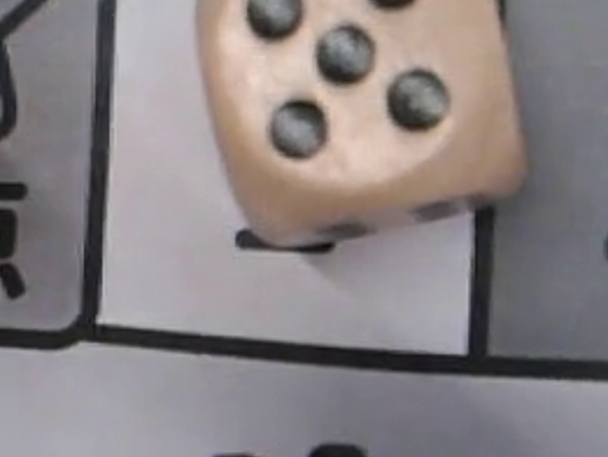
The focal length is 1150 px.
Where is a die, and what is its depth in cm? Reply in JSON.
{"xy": [348, 24], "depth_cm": 10.7}
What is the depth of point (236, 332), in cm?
13.9
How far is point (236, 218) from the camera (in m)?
0.140
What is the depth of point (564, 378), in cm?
13.1
